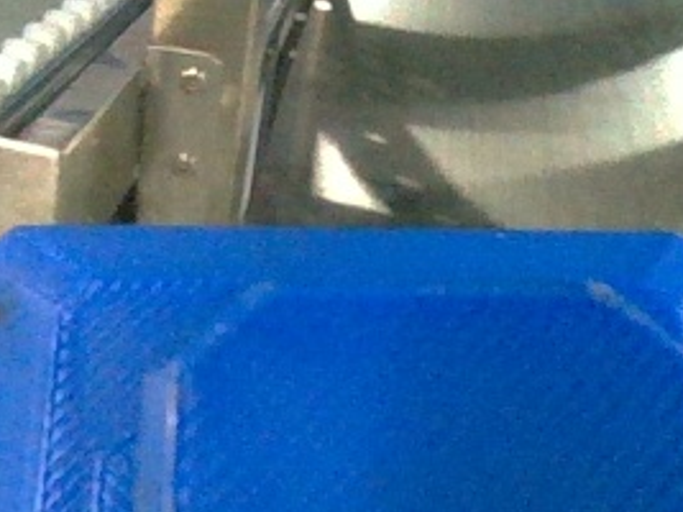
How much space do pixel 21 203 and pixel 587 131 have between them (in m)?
0.508

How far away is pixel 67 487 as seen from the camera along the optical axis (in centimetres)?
7.2

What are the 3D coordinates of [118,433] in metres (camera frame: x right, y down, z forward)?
(-0.016, 0.013, 0.073)

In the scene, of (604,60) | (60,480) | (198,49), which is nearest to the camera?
(60,480)

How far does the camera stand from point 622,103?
84.4 centimetres

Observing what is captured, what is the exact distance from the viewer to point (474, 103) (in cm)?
80.4

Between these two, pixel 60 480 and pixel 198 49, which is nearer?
pixel 60 480

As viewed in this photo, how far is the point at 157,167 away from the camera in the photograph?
0.529 metres

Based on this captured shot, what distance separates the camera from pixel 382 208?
2.131 ft

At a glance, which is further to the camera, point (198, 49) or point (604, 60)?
point (604, 60)

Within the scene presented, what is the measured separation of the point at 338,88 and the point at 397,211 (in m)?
0.173

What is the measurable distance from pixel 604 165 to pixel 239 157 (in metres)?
0.323

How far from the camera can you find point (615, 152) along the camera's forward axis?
30.44 inches

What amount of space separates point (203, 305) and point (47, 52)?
0.556 metres

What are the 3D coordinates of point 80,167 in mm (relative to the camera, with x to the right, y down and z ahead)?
(-108, -37, 419)

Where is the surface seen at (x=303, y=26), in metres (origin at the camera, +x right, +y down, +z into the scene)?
(-0.034, -0.192, 0.868)

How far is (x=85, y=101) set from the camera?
0.442 m

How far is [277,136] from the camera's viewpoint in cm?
70.6

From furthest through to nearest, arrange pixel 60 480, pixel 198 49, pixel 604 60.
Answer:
pixel 604 60 → pixel 198 49 → pixel 60 480

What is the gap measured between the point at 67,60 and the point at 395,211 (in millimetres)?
221

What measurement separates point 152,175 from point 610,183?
0.346 metres

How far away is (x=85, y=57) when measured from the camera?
0.630 m
